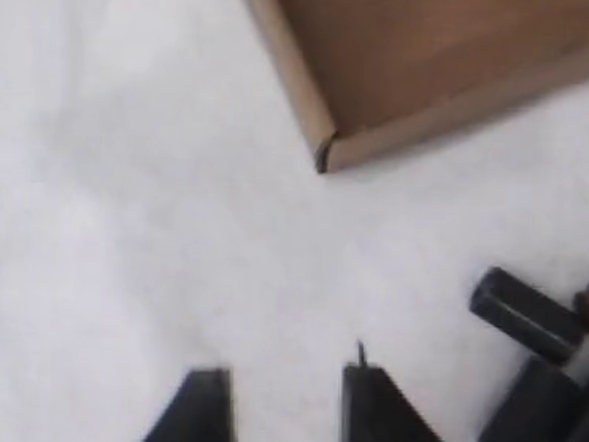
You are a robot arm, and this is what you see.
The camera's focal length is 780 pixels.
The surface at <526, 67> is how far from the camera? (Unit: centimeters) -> 27.4
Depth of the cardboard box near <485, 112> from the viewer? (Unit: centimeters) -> 30.4
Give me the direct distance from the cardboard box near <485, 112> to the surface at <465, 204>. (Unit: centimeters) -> 3.6
